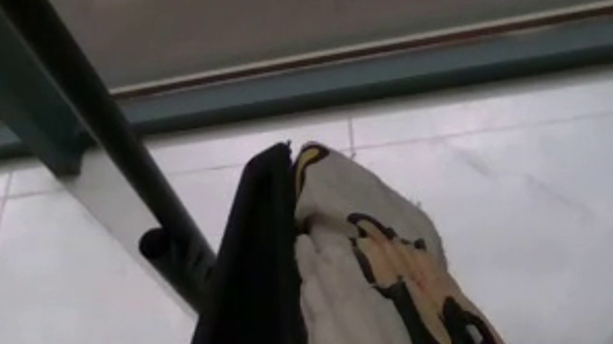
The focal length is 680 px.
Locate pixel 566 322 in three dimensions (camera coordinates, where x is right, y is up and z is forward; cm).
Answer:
(41.6, -24.5, 113.7)

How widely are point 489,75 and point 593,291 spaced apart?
0.465 meters

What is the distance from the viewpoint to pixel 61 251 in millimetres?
1396

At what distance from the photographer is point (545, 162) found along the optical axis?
129.2 centimetres

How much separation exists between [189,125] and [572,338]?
0.859 metres

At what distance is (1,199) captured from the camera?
1503mm

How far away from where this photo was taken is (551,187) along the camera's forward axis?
1265 mm

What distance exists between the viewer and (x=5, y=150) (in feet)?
5.065

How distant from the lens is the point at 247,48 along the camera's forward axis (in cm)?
142.5

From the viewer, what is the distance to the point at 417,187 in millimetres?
1312

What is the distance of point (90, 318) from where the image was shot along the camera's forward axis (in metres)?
1.301

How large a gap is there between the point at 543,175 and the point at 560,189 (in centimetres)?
4.0

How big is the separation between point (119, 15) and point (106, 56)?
0.129 metres

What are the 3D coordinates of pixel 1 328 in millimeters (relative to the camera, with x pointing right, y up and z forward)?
(-635, -325, 1325)

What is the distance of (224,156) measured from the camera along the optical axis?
1.441 m

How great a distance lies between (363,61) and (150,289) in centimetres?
64.3

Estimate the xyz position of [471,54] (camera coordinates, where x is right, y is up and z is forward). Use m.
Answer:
(0.321, 0.233, 1.385)

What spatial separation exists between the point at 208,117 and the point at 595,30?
791 millimetres
